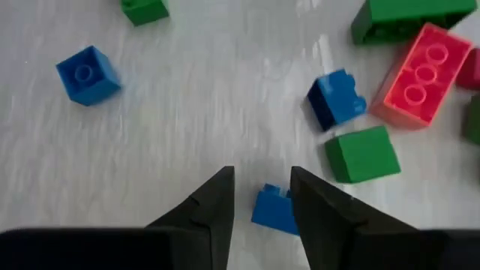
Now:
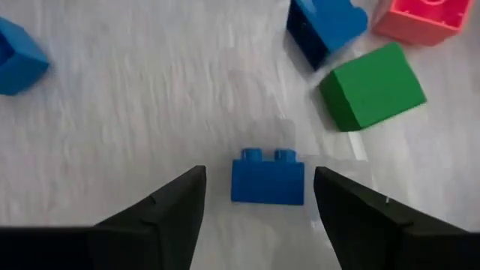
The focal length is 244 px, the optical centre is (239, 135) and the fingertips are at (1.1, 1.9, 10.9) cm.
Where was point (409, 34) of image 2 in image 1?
[395, 120]
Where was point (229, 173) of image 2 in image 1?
[252, 200]
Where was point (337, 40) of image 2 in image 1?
[342, 116]
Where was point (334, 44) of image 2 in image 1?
[339, 118]
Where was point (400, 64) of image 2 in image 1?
[384, 143]
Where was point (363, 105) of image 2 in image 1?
[356, 166]
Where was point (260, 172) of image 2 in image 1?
[275, 203]
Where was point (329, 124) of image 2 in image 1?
[330, 175]
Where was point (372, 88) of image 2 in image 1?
[363, 155]
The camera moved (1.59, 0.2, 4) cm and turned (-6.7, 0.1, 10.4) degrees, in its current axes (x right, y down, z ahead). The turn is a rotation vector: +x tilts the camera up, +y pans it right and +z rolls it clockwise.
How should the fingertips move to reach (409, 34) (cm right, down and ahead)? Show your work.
Match in image 1: (395, 120)
Lens distortion: small
With the camera's turn undone = (395, 120) rotated by (6.7, -0.1, -10.4) degrees = (390, 63)
Disparity in y = 63 - 34 = 29 px
Pixels from centre = 63 - 135 = -72 px
Depth = (focal length * move down - pixels from centre * move ahead) / disparity = (244 * 0.2 - (-72) * 4) / 29 = (48.8 - (-288)) / 29 = 336.8 / 29 = 11.6 cm
Right of the camera ≈ 8.2 cm
Down from the camera ≈ -4.9 cm
Offset = (right, down, depth) - fingertips = (8.2, -4.9, 11.6) - (1.1, 1.9, 10.9) = (7.1, -6.8, 0.7) cm
Would closing now pinch that exact spot? no
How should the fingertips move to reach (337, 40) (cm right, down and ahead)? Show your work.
Match in image 1: (342, 116)
Lens distortion: small
With the camera's turn undone = (342, 116) rotated by (6.7, -0.1, -10.4) degrees = (336, 68)
Disparity in y = 68 - 40 = 28 px
Pixels from centre = 68 - 135 = -67 px
Depth = (focal length * move down - pixels from centre * move ahead) / disparity = (244 * 0.2 - (-67) * 4) / 28 = (48.8 - (-268)) / 28 = 316.8 / 28 = 11.3 cm
Right of the camera = (x - centre x) * depth / focal length = (337 - 239) * 11.3 / 244 = 4.5 cm
Down from the camera = (y - centre y) * depth / focal length = (40 - 135) * 11.3 / 244 = -4.4 cm
Offset = (right, down, depth) - fingertips = (4.5, -4.4, 11.3) - (1.1, 1.9, 10.9) = (3.4, -6.3, 0.4) cm
Would closing now pinch that exact spot? no
